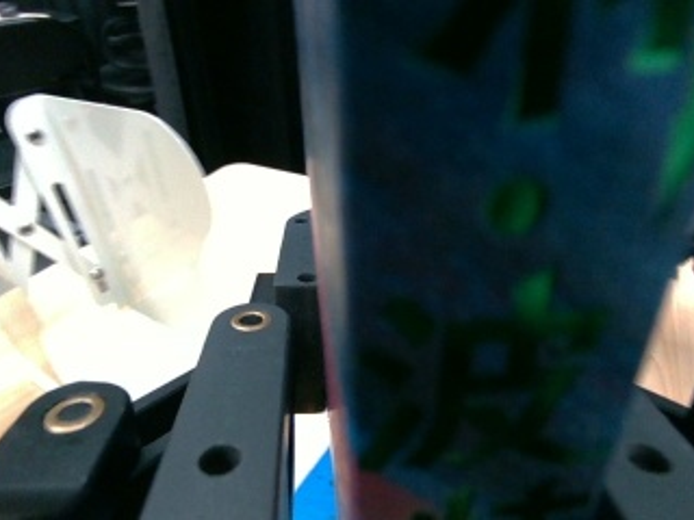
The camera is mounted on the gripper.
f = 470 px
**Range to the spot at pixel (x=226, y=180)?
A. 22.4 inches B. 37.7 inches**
A

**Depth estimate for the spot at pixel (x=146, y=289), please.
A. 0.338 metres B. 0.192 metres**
A

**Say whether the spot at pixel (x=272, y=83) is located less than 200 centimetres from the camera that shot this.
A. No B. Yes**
B

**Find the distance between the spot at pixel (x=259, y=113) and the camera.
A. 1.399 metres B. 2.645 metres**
A

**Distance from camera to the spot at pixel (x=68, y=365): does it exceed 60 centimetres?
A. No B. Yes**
A

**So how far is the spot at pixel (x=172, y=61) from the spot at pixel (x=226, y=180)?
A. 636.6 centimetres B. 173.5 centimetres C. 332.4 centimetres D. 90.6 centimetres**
D

